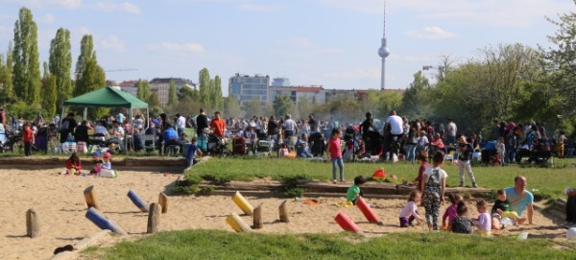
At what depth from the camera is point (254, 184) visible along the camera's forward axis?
65.3 feet

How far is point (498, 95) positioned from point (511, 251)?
4340 centimetres

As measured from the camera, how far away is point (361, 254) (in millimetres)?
10898

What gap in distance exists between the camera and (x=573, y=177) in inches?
870

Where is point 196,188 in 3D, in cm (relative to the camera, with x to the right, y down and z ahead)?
(-228, 146, 1986)

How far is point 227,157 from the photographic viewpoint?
1024 inches

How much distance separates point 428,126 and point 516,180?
13713 millimetres

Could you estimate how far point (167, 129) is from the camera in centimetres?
2769

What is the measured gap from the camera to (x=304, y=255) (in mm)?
11023

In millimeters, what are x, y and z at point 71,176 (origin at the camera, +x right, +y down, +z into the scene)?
(-6373, 1357, 23516)

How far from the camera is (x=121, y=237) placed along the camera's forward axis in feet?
39.0

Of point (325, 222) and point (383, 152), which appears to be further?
point (383, 152)

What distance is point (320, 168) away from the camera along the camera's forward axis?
2300cm

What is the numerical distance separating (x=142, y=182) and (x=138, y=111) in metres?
34.4

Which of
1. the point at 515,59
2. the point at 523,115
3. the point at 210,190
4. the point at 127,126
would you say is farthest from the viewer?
the point at 515,59

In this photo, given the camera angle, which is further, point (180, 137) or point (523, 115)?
point (523, 115)

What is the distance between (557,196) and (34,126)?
2242cm

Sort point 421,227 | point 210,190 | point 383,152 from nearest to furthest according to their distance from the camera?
point 421,227 → point 210,190 → point 383,152

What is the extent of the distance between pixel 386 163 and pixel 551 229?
9.57 m

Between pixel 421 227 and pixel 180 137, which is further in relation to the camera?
pixel 180 137

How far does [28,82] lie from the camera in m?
69.2

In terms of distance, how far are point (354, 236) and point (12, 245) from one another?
561 centimetres

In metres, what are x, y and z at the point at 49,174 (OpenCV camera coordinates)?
(-7.24, 1.34, 24.25)
